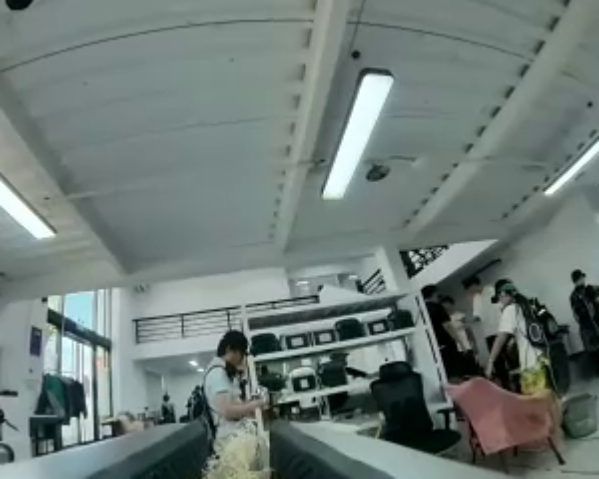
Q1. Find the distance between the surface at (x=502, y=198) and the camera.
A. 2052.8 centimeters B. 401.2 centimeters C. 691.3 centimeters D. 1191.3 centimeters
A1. B

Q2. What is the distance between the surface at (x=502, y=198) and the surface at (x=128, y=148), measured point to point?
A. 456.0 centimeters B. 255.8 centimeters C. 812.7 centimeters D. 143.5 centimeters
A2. A

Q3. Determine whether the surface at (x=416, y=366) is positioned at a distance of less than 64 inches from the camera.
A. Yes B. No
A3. B

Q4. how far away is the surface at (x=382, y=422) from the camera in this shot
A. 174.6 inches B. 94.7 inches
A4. B

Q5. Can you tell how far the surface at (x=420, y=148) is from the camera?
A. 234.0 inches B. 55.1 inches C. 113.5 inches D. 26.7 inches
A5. C

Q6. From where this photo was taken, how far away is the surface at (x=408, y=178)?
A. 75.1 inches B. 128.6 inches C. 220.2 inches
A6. B

